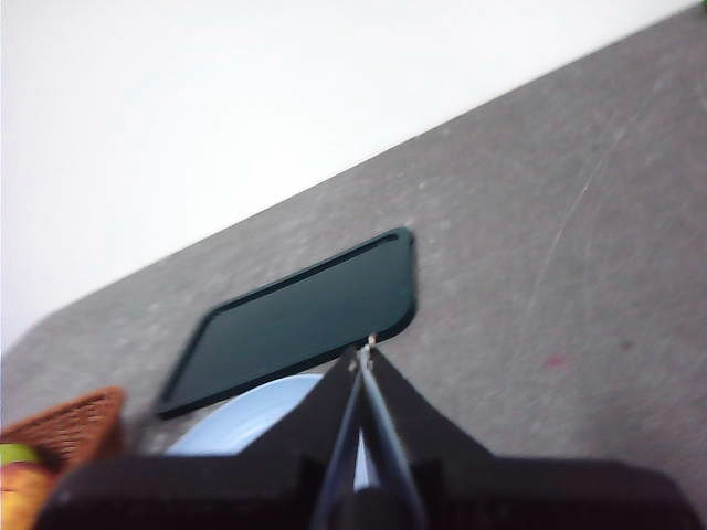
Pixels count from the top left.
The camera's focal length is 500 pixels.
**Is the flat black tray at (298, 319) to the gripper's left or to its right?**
Left

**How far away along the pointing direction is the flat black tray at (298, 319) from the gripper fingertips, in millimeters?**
About 311mm

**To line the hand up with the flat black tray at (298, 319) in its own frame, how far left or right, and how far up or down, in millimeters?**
60mm to the left, then 145mm down

